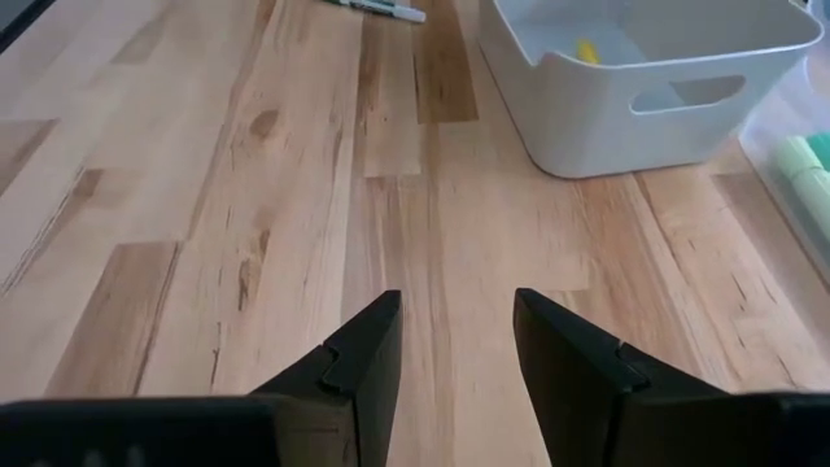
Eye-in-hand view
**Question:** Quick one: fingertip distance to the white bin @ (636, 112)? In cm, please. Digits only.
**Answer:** 16.9

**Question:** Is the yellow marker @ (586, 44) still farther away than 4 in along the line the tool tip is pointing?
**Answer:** yep

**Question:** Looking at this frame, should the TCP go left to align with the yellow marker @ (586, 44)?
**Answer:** nope

